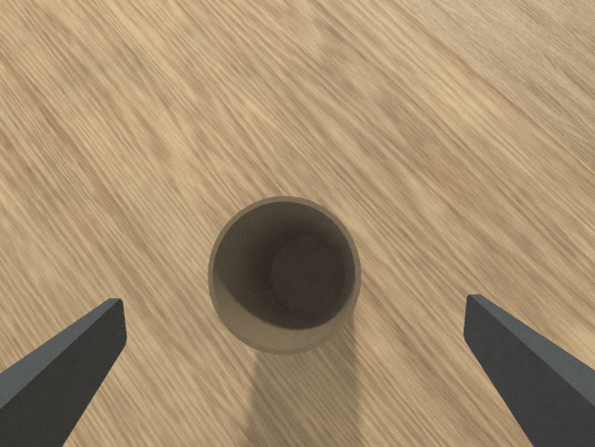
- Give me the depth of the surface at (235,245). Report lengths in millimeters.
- 258 millimetres
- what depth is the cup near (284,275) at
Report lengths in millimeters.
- 310 millimetres
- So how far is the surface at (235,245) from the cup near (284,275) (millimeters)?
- 63 millimetres
